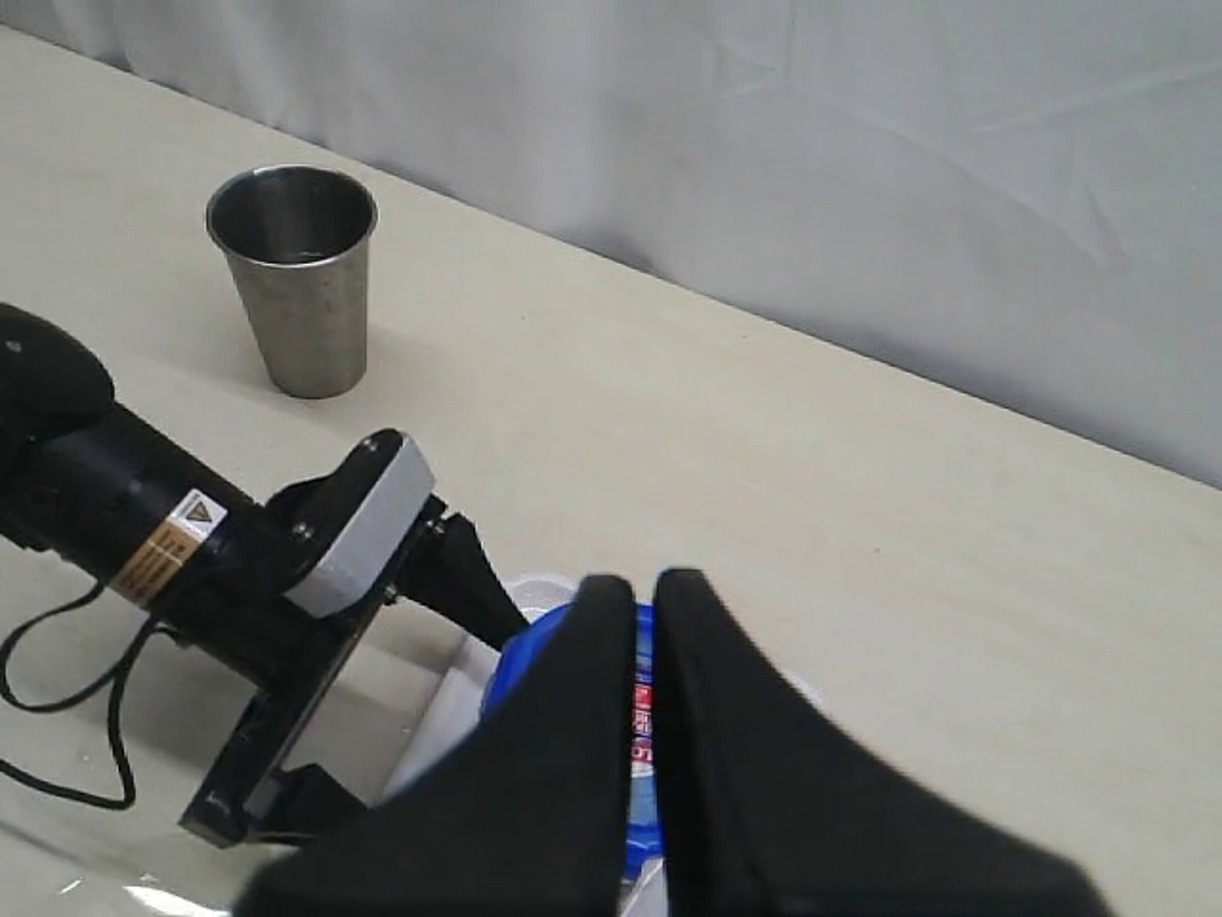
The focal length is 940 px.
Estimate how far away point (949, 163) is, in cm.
61.4
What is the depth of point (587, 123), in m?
0.678
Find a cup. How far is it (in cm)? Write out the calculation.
Location: (291, 228)
Opposite edges: (291, 165), (291, 394)
Span in pixels = 394 − 165 = 229 px
Real span ≈ 14.0 cm
Depth = focal length × real span ÷ span in pixels = 940 × 14.0 ÷ 229 = 57.5 cm
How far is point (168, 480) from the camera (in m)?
0.316
